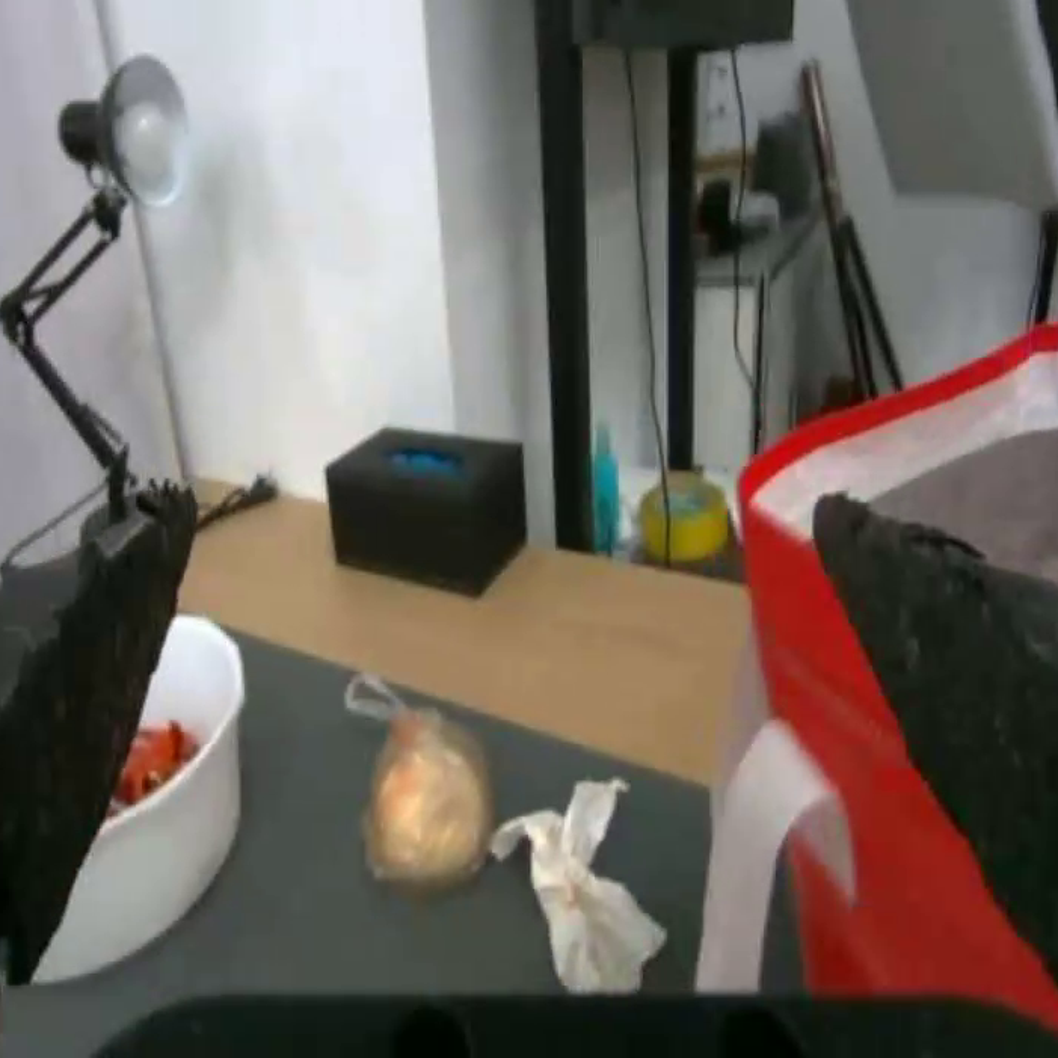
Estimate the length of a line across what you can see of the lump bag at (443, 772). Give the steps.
Physical size ≈ 8.1 cm
Edges: (371, 782), (488, 767)
Size in pixels = √((488 - 371)² + (782 - 767)²) = 118 px
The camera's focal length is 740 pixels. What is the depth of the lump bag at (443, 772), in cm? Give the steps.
Distance from the camera = focal length × physical size / size in pixels = 740 × 8.1 / 118 = 50.8 cm
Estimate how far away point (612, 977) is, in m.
0.418
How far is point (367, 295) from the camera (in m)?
0.922
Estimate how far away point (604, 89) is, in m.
1.141
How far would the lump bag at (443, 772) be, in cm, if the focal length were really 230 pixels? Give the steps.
Distance from the camera = focal length × physical size / size in pixels = 230 × 8.1 / 118 = 15.8 cm
